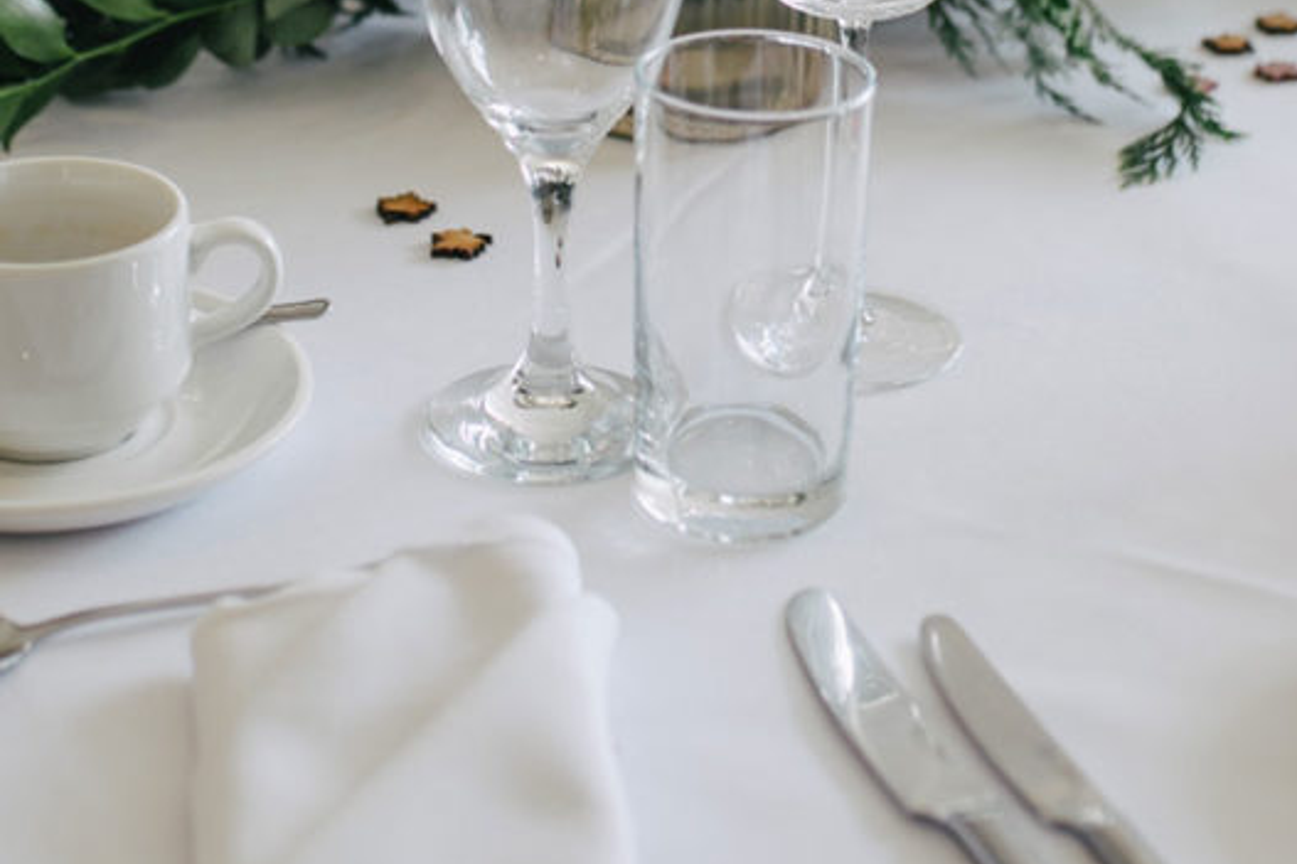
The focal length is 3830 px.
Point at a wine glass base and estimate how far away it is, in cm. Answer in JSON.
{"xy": [532, 429], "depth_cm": 106.6}
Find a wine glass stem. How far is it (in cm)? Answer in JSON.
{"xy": [550, 286], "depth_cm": 107.6}
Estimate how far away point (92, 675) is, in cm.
95.9
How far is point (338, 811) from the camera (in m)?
0.877
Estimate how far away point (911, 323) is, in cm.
115.4
